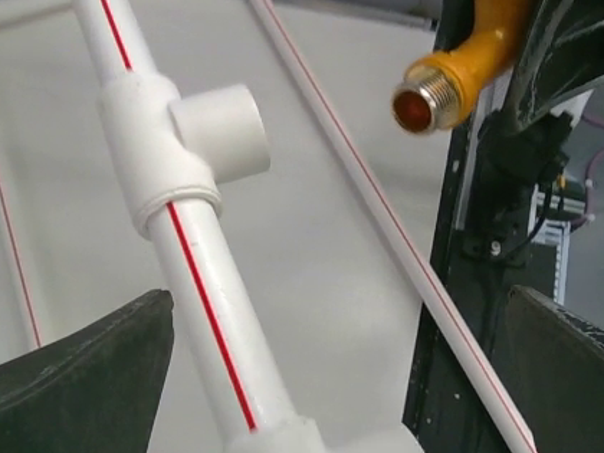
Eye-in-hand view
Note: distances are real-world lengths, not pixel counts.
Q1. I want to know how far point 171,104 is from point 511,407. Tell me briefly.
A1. The real-world distance between point 171,104 and point 511,407 is approximately 44.7cm.

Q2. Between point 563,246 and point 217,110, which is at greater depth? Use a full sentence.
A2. Between point 217,110 and point 563,246, the one that lies farther from the camera is point 563,246.

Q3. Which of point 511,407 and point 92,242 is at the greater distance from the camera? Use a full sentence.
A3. Of point 511,407 and point 92,242, the one sitting further away is point 92,242.

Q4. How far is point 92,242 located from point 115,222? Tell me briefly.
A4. Straight-line distance, point 92,242 to point 115,222: 3.4cm.

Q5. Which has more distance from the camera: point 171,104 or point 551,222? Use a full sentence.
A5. Of point 551,222 and point 171,104, the one sitting further away is point 551,222.

